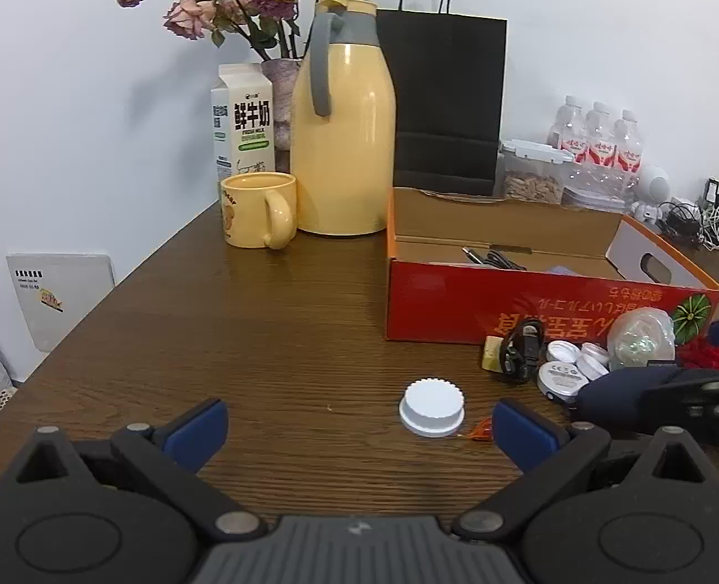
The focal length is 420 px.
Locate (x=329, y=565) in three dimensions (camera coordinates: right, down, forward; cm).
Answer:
(-0.4, 3.9, 5.0)

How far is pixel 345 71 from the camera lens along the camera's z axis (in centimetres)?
45.1

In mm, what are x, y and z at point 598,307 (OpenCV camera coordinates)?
(196, 12, 301)

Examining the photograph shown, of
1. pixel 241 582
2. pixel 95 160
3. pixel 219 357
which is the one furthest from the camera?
pixel 95 160

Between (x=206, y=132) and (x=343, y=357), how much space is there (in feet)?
2.04

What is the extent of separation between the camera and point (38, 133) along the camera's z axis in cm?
73.0

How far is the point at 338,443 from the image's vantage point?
0.24m

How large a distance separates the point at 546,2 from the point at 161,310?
793mm

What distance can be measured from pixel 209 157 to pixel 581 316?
2.354 ft

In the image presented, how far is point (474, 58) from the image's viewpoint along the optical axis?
54.5 centimetres

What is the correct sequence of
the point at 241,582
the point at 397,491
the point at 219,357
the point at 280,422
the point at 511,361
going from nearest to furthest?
1. the point at 241,582
2. the point at 397,491
3. the point at 280,422
4. the point at 511,361
5. the point at 219,357

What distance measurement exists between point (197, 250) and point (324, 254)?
0.535 feet

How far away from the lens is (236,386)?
0.28m

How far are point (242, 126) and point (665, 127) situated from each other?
2.690 feet

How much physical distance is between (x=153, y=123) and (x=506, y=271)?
0.76 m

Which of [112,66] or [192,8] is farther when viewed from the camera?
[112,66]

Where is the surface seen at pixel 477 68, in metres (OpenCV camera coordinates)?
(0.179, -0.340, 0.551)

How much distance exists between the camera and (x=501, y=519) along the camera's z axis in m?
0.06

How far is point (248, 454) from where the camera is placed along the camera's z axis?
0.742 feet

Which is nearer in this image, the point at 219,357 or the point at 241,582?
the point at 241,582

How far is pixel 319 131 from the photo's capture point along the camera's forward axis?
0.48m

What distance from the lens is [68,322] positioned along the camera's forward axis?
0.96 meters

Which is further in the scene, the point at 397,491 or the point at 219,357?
the point at 219,357
